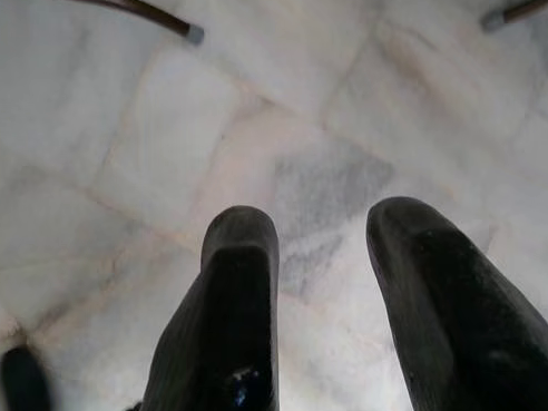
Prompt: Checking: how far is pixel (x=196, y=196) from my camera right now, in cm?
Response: Depth: 66.3 centimeters.

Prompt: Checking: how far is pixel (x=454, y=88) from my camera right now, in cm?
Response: Depth: 70.1 centimeters.

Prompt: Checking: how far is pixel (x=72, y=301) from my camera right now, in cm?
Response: Depth: 63.7 centimeters.

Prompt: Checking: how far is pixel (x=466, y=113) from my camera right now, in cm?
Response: Depth: 69.7 centimeters.

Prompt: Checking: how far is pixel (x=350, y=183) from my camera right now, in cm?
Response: Depth: 67.6 centimeters.

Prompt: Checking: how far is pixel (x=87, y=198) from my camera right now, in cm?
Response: Depth: 65.4 centimeters.

